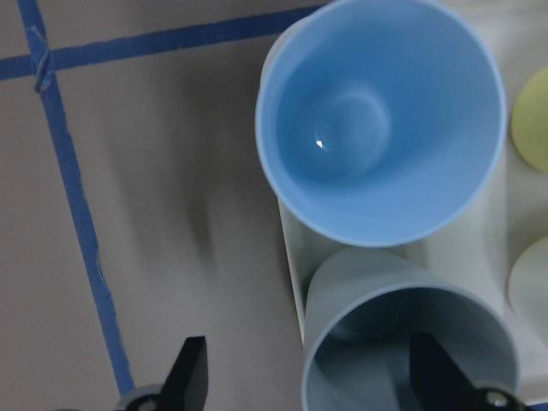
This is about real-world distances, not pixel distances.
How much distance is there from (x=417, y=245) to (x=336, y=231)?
0.335 ft

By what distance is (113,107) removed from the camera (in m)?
0.197

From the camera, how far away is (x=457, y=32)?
119 millimetres

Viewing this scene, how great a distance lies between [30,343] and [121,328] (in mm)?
52

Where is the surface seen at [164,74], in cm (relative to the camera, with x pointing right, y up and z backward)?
(-5.6, 6.3, -19.4)

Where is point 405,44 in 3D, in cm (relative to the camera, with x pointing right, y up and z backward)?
(4.4, 5.7, -14.2)

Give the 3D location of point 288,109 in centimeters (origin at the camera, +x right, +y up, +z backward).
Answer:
(0.4, 4.5, -19.0)

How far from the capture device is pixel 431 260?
0.219m

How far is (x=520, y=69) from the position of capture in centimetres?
19.7

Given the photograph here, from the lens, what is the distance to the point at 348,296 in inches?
6.07

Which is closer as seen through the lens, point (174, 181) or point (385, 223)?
point (385, 223)

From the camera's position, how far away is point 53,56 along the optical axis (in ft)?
0.625

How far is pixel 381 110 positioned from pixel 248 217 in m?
0.087

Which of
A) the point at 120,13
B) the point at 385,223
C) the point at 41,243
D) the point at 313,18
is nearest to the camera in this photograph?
the point at 313,18

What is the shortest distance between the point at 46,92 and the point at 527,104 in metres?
0.232

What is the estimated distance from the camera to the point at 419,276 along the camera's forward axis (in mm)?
168

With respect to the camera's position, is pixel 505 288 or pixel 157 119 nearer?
pixel 157 119

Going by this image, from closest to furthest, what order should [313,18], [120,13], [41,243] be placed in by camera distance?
[313,18]
[120,13]
[41,243]

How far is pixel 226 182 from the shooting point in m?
0.209

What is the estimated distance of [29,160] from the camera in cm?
20.2

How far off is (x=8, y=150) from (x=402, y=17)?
19.3 centimetres

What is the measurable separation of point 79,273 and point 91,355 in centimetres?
5.1

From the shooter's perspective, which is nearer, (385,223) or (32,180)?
(385,223)
